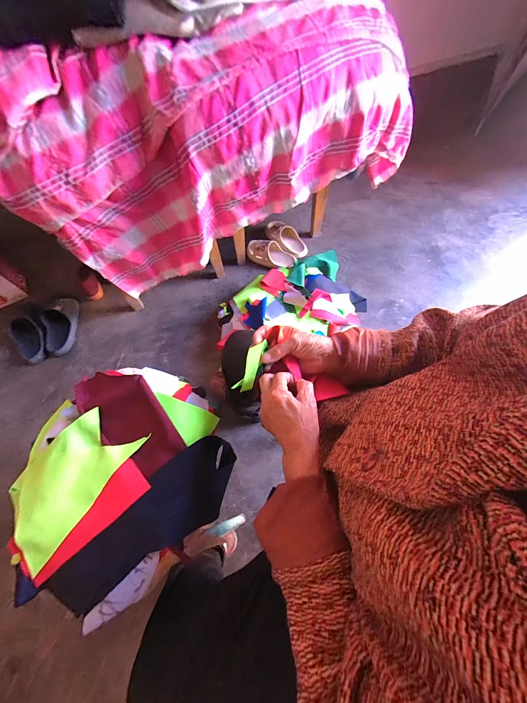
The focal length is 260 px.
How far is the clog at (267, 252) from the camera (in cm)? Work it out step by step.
Edges: (246, 248), (295, 260)
Real size ≈ 20.5 cm
Size in pixels = √((295 - 246)² + (260 - 248)²) = 50 px
Distance from the camera = focal length × real size / size in pixels = 260 × 20.5 / 50 = 106.6 cm
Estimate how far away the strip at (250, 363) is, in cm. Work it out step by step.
Edges: (264, 339), (240, 392)
Real size ≈ 8.8 cm
Size in pixels = √((264 - 240)² + (392 - 339)²) = 58 px
Distance from the camera = focal length × real size / size in pixels = 260 × 8.8 / 58 = 39.4 cm
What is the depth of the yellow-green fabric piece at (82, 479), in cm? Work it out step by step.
Edges: (15, 564), (144, 437)
Real size ≈ 26.6 cm
Size in pixels = √((144 - 15)² + (564 - 437)²) = 181 px
Distance from the camera = focal length × real size / size in pixels = 260 × 26.6 / 181 = 38.2 cm
